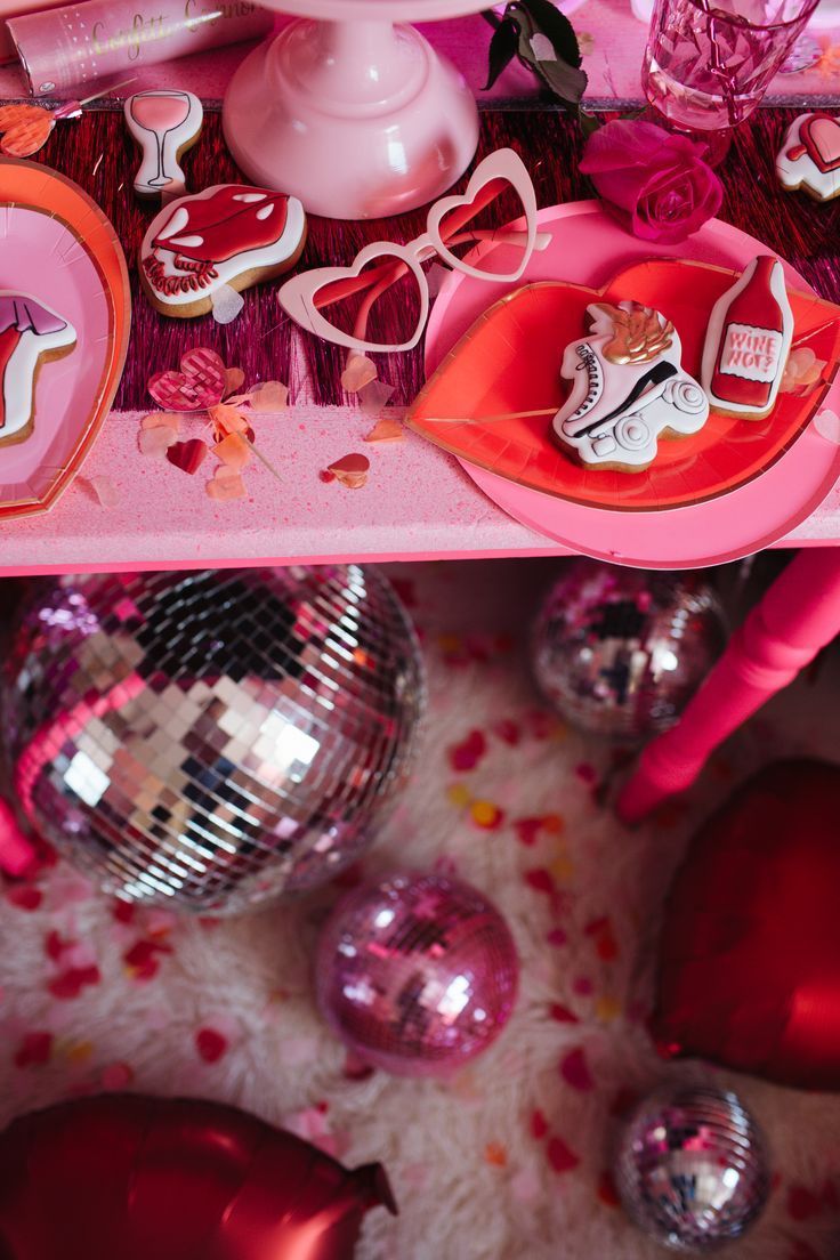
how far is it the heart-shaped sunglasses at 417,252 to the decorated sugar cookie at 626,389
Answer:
14.5 centimetres
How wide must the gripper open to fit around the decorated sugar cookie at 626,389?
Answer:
7.9 centimetres
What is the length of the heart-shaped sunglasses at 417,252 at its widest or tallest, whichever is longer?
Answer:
14.8 centimetres
